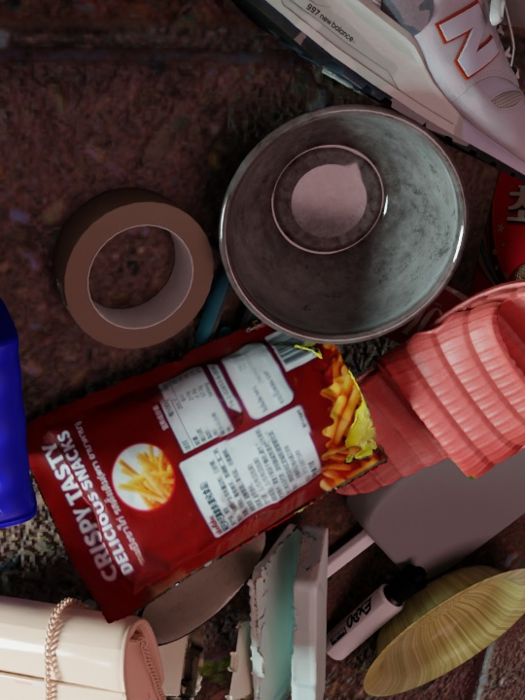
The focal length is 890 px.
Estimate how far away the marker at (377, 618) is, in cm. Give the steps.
Edges: (326, 654), (424, 569)
Physical size parallel to the image plane ≈ 10.9 cm
Apparent size = sqrt((424 - 326)^2 + (654 - 569)^2) = 130 px
Depth = focal length * physical size / apparent size = 890 * 10.9 / 130 = 74.6 cm
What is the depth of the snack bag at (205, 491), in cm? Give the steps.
Edges: (56, 530), (355, 380)
Physical size parallel to the image plane ≈ 21.0 cm
Apparent size = sqrt((355 - 56)^2 + (530 - 380)^2) = 335 px
Depth = focal length * physical size / apparent size = 890 * 21.0 / 335 = 55.8 cm
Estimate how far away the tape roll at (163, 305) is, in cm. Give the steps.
Edges: (53, 265), (215, 265)
Physical size parallel to the image plane ≈ 9.9 cm
Apparent size = 215 - 53 = 162 px
Depth = focal length * physical size / apparent size = 890 * 9.9 / 162 = 54.4 cm
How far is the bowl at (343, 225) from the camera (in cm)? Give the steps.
Edges: (219, 225), (466, 225)
Physical size parallel to the image plane ≈ 15.1 cm
Apparent size = 466 - 219 = 247 px
Depth = focal length * physical size / apparent size = 890 * 15.1 / 247 = 54.4 cm
